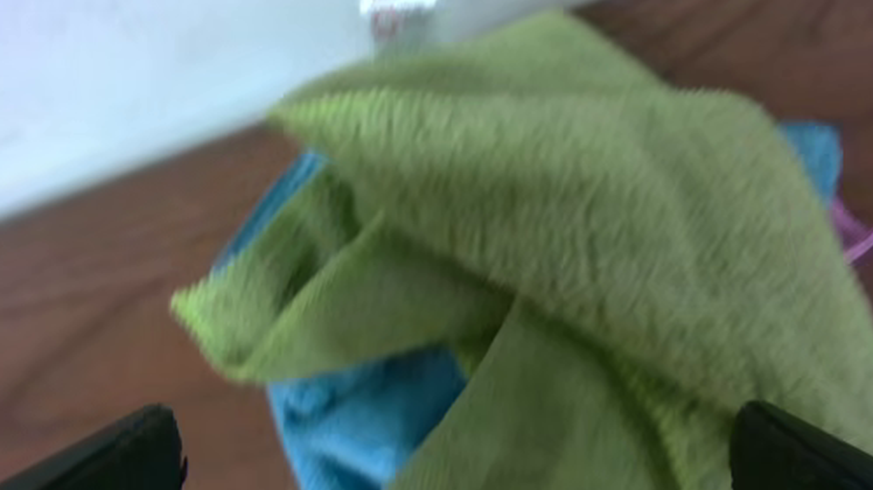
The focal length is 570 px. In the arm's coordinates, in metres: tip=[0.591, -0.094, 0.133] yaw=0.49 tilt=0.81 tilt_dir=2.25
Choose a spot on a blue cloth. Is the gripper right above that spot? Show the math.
Blue cloth: pixel (356, 413)
Going straight down, the gripper lands at: (476, 452)
Error right in the picture ≈ -0.037 m
Error up in the picture ≈ 0.009 m
Picture right, in the arm's axes = (cos(yaw), sin(yaw)) = (cos(0.49), sin(0.49)) = (0.882, 0.471)
Picture up, in the arm's axes = (-sin(yaw), cos(yaw)) = (-0.471, 0.882)
Move = error right × picture right + error up × picture up = -0.037 × (0.882, 0.471) + 0.009 × (-0.471, 0.882) = (-0.037, -0.009) m
New position = tip + move = (0.591, -0.094) + (-0.037, -0.009) = (0.554, -0.103) m
Distance to move = √((-0.037)² + (-0.009)²) = 0.038 m
Lined up (within 0.02 m)? 0.038 ≥ 0.02, so no
